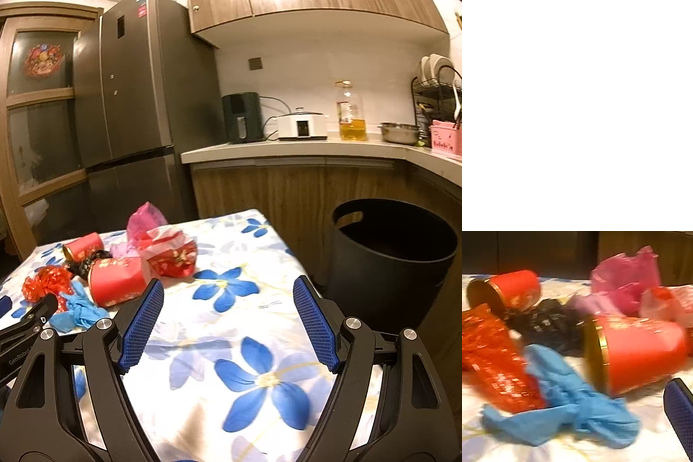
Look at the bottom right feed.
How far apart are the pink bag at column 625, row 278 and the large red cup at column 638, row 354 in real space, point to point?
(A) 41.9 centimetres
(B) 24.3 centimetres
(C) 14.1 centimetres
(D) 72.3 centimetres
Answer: (C)
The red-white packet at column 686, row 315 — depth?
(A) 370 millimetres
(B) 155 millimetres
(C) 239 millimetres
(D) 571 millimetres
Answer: (C)
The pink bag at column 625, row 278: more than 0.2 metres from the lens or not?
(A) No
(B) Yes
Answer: (B)
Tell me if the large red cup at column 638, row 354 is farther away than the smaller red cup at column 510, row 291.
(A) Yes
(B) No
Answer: (B)
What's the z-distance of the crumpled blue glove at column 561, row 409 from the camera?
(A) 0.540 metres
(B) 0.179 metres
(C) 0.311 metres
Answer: (B)
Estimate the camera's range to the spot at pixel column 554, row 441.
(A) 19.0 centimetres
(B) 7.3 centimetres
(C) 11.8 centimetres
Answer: (A)
